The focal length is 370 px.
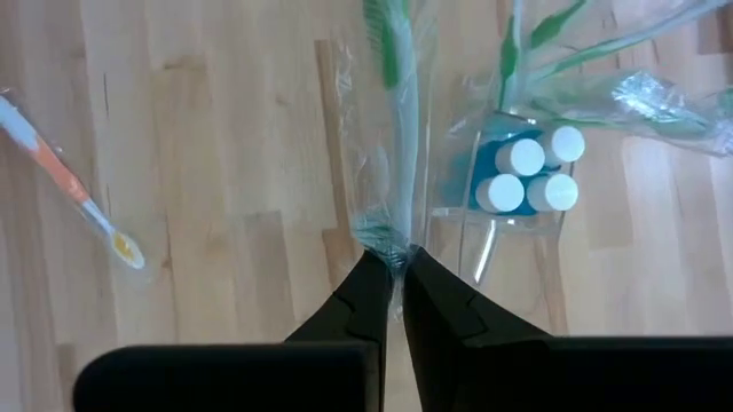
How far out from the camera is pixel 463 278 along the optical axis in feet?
1.033

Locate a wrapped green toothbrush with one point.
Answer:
(389,126)

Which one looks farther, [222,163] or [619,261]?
[619,261]

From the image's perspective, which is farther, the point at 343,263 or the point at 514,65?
the point at 343,263

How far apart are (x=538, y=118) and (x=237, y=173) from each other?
0.726 ft

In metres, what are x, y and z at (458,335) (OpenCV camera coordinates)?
(0.016, 0.022, 0.062)

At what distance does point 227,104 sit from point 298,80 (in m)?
0.060

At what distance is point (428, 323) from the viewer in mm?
79

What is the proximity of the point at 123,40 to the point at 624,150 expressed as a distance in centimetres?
43.6

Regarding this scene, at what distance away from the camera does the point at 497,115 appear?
0.243 meters

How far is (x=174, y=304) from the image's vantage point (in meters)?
0.287

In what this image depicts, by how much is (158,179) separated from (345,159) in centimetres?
14.7

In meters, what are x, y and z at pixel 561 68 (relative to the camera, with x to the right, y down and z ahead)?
(0.131, -0.090, 0.245)

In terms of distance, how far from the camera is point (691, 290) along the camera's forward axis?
0.338m

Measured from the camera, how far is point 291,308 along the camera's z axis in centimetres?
29.7

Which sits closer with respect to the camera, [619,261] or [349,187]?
[349,187]

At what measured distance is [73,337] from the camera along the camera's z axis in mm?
277

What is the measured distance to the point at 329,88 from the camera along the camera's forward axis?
0.308 meters
